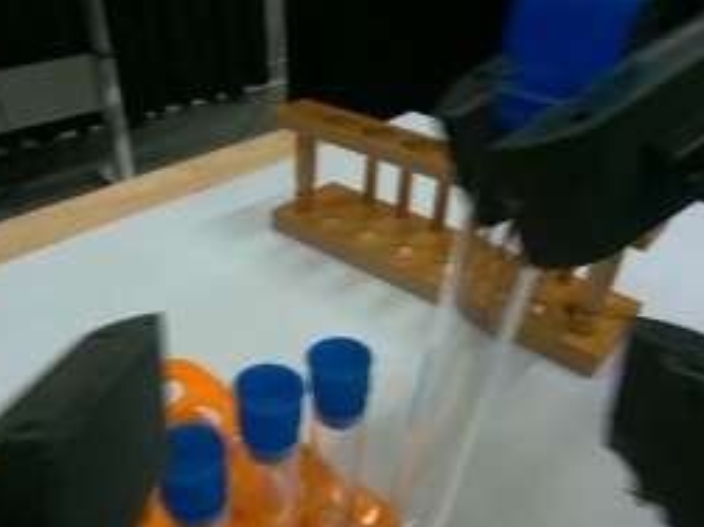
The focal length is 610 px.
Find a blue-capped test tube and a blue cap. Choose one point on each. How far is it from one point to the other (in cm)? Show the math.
Blue-capped test tube: pixel (340, 354), depth ≈ 15.0 cm
Blue cap: pixel (270, 385), depth ≈ 13.7 cm
Gap in the image plane ≈ 1.7 cm
Depth gap = 15.0 - 13.7 = 1.3 cm
Total distance = √(gap in the image plane² + depth gap²) = √(1.7² + 1.3²) = 2.1 cm
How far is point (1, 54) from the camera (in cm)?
182.5
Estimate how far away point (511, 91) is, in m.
0.093
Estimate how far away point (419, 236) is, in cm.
40.7
